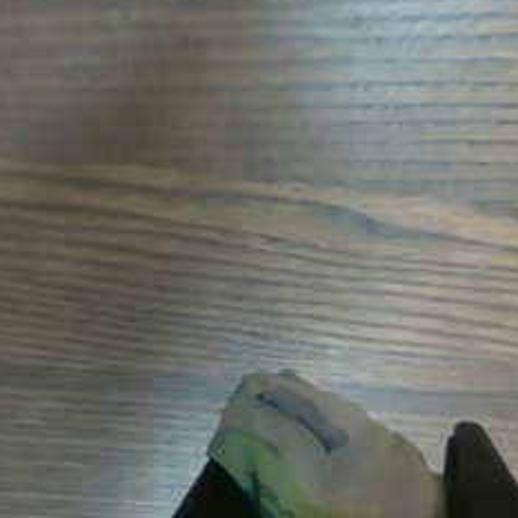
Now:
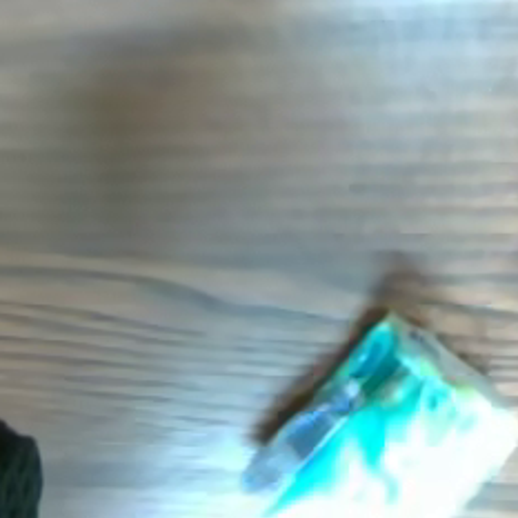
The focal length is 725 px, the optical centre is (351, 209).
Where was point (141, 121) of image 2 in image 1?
[319, 60]
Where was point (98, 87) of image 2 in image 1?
[285, 30]
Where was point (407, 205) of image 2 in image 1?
out of view
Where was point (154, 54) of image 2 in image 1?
[335, 1]
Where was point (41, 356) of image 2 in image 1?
[215, 276]
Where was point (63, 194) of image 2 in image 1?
[247, 125]
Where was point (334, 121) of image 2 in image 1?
[484, 63]
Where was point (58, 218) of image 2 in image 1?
[242, 148]
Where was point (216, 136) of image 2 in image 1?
[383, 75]
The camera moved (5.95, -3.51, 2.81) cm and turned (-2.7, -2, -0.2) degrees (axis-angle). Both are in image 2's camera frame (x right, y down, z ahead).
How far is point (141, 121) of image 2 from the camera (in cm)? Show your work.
Match in image 1: (319, 60)
Lens distortion: small
Corrected for the turn = (319, 60) rotated by (2.7, 2, 0.2) degrees = (345, 24)
Shift in x = 345 - 141 = 204 px
Pixels from centre = 345 - 351 = -6 px
Depth = (focal length × move right - pixels from centre × move ahead) / shift = (725 × 5.95 - (-6) × 2.81) / 204 = (4313.75 - (-16.86)) / 204 = 4330.61 / 204 = 21.2 cm
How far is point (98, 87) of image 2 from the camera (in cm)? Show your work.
Match in image 1: (285, 30)
Lens distortion: small
Corrected for the turn = (285, 30) rotated by (2.7, 2, 0.2) degrees = (310, -6)
Shift in x = 310 - 98 = 212 px
Pixels from centre = 310 - 351 = -41 px
Depth = (focal length × move right - pixels from centre × move ahead) / shift = (725 × 5.95 - (-41) × 2.81) / 212 = (4313.75 - (-115.21)) / 212 = 4428.96 / 212 = 20.9 cm
